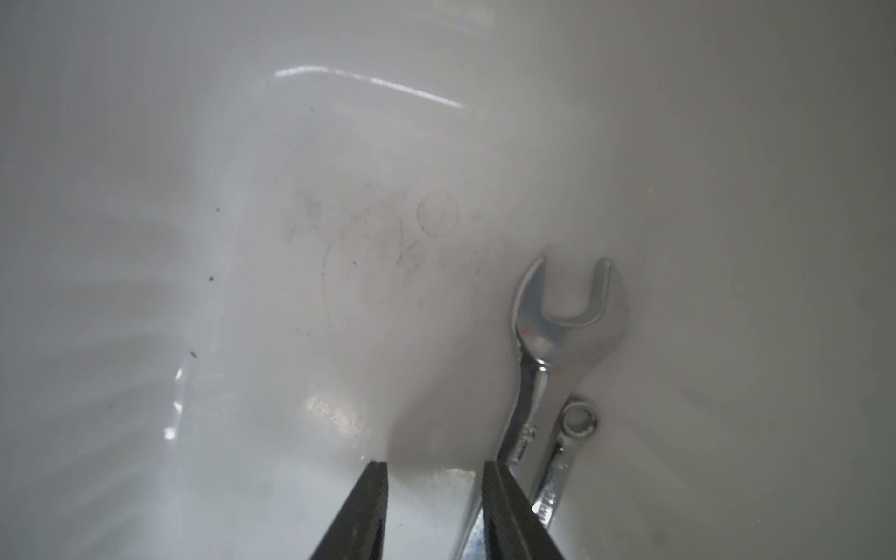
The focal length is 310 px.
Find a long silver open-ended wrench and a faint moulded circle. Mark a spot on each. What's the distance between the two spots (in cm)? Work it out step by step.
Long silver open-ended wrench: at (560, 347), depth ≈ 9.8 cm
Faint moulded circle: at (437, 213), depth ≈ 8.9 cm
Gap across the image ≈ 5.3 cm
Depth gap = 9.8 − 8.9 = 0.9 cm
Straight-line distance = √(gap across the image² + depth gap²) = √(5.3² + 0.9²) = 5.4 cm
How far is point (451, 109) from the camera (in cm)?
8.2
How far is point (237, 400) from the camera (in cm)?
9.9
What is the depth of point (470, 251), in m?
0.092
